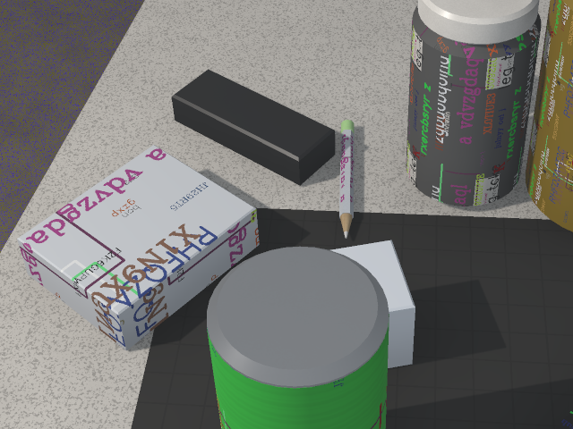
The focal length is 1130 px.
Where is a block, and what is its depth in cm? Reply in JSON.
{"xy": [254, 126], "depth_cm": 63.5}
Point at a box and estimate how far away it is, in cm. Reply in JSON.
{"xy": [140, 244], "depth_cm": 56.2}
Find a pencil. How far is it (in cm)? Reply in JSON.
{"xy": [346, 175], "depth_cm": 62.3}
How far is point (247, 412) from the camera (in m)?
0.407
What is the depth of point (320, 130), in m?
0.630
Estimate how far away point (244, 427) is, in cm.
41.6
